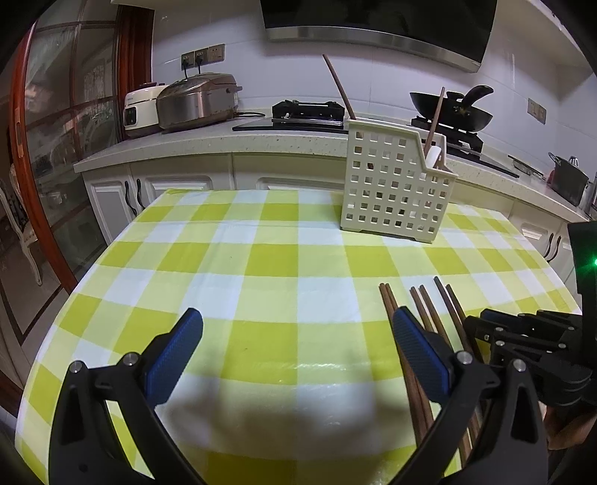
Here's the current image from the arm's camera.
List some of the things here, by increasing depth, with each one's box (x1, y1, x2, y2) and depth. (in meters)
- brown wooden chopstick: [379, 284, 427, 447]; 0.113 m
- brown wooden chopstick: [385, 283, 434, 433]; 0.114 m
- white plastic basket: [340, 119, 457, 242]; 0.261 m
- black cooking pot: [410, 85, 494, 132]; 0.451 m
- black gas stove: [411, 116, 519, 178]; 0.543 m
- black gas stove: [232, 100, 348, 134]; 0.591 m
- silver rice cooker: [156, 73, 242, 131]; 0.620 m
- white rice cooker: [123, 82, 167, 138]; 0.679 m

